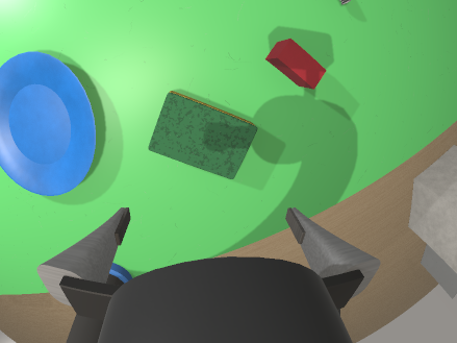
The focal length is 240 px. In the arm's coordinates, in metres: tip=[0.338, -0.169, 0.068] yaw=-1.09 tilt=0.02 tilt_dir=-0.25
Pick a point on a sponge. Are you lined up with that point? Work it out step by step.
Sponge: at (201, 136)
Going straight down, the gripper lands at: (200, 143)
Offset right in the picture ≈ 0.000 m
Offset up in the picture ≈ 0.009 m
Picture right, in the arm's axes = (cos(yaw), sin(yaw)) = (cos(-1.09), sin(-1.09)) = (0.462, -0.887)
Picture up, in the arm's axes = (-sin(yaw), cos(yaw)) = (0.887, 0.462)
Move = offset right × picture right + offset up × picture up = 0.000 × (0.462, -0.887) + 0.009 × (0.887, 0.462) = (0.008, 0.004) m
Target = tip + move = (0.338, -0.169) + (0.008, 0.004) = (0.346, -0.165) m
Distance to move = √(0.008² + 0.004²) = 0.009 m
Lined up (within 0.02 m)? 0.009 < 0.02, so yes
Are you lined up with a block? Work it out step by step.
Block: at (296, 64)
Going straight down, the gripper lands at: (200, 143)
Offset right in the picture ≈ 0.101 m
Offset up in the picture ≈ 0.098 m
Picture right, in the arm's axes = (cos(yaw), sin(yaw)) = (cos(-1.09), sin(-1.09)) = (0.462, -0.887)
Picture up, in the arm's axes = (-sin(yaw), cos(yaw)) = (0.887, 0.462)
Move = offset right × picture right + offset up × picture up = 0.101 × (0.462, -0.887) + 0.098 × (0.887, 0.462) = (0.134, -0.044) m
Target = tip + move = (0.338, -0.169) + (0.134, -0.044) = (0.472, -0.213) m
Distance to move = √(0.134² + (-0.044)²) = 0.141 m
Lined up (within 0.02 m)? 0.141 ≥ 0.02, so no
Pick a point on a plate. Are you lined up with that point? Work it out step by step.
Plate: at (40, 124)
Going straight down, the gripper lands at: (200, 143)
Offset right in the picture ≈ -0.228 m
Offset up in the picture ≈ 0.017 m
Picture right, in the arm's axes = (cos(yaw), sin(yaw)) = (cos(-1.09), sin(-1.09)) = (0.462, -0.887)
Picture up, in the arm's axes = (-sin(yaw), cos(yaw)) = (0.887, 0.462)
Move = offset right × picture right + offset up × picture up = -0.228 × (0.462, -0.887) + 0.017 × (0.887, 0.462) = (-0.090, 0.210) m
Target = tip + move = (0.338, -0.169) + (-0.090, 0.210) = (0.248, 0.041) m
Distance to move = √((-0.090)² + 0.210²) = 0.228 m
Lined up (within 0.02 m)? 0.228 ≥ 0.02, so no
